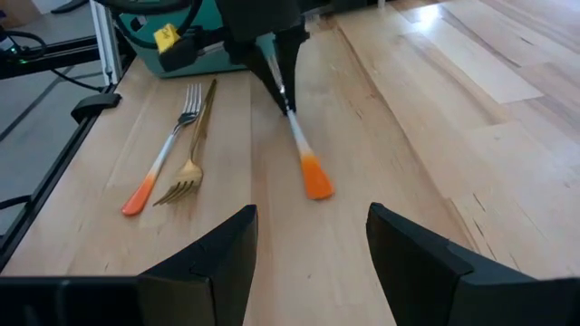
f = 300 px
Pushing it toward the image centre, which direction does the orange-handled fork at [133, 206] go: left or right?
=> right
If a curtain were drawn across the photo starting from the left edge, would the gold fork at [188, 177] be hidden before the centre is?
=> yes
In an image editor, if I drag the orange-handled fork at [133, 206] horizontally until it overlaps the gripper, which direction, right or left, do I drag?
=> right
